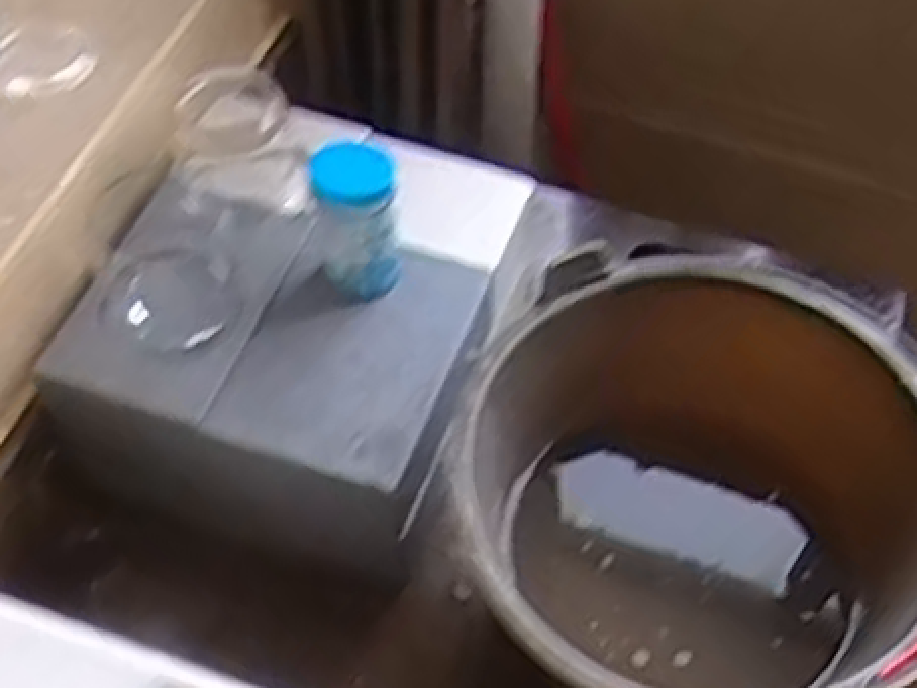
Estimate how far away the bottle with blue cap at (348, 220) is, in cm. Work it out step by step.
Edges: (353, 140), (358, 301)
Physical size ~ 9.4 cm
Size in pixels = sqrt((358 - 353)**2 + (301 - 140)**2) = 161 px
Focal length ~ 1190 px
Depth = focal length * physical size / size in pixels = 1190 * 9.4 / 161 = 69.5 cm
